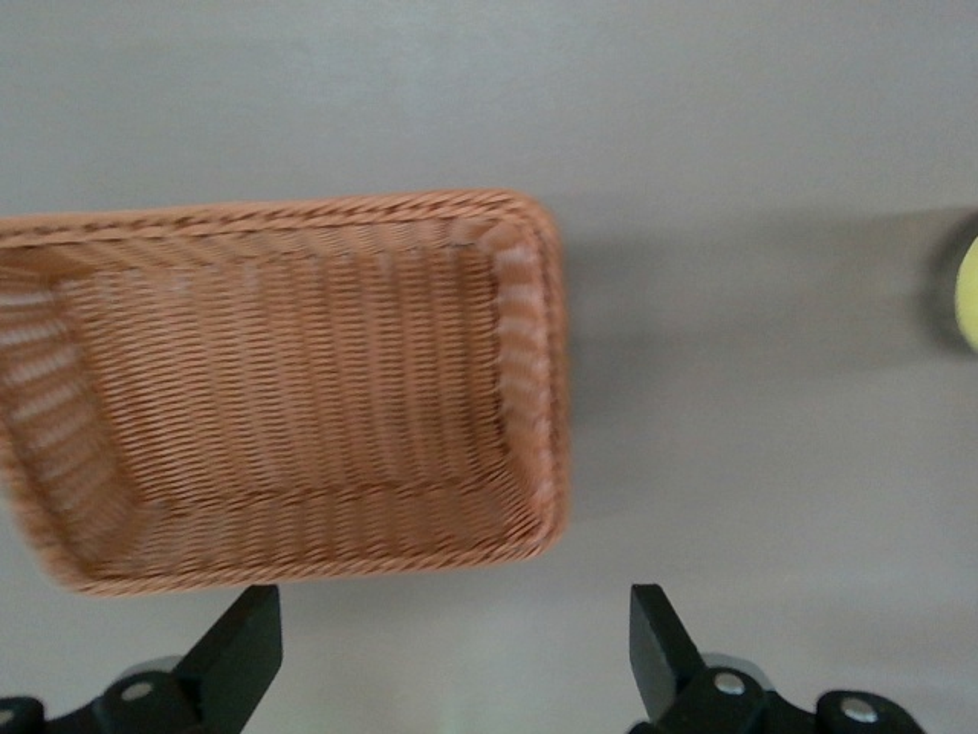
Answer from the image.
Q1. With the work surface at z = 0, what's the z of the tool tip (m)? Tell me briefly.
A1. The tips are 0.256 m up.

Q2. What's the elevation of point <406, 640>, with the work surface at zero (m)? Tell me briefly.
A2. Its height is 0.000 m.

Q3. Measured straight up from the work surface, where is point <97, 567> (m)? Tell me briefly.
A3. Its height is 0.050 m.

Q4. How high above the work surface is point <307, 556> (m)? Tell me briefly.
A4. Its height is 0.051 m.

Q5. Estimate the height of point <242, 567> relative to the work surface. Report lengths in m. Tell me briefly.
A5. It's 0.054 m up.

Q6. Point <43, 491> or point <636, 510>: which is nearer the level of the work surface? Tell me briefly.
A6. It's point <636, 510>.

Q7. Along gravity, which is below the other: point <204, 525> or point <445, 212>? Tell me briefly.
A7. Point <204, 525> is lower.

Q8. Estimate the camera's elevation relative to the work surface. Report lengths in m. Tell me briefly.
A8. The camera is at 0.389 m.

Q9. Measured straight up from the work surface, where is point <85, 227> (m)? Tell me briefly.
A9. Its height is 0.058 m.

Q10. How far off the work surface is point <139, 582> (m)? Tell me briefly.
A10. Its height is 0.058 m.

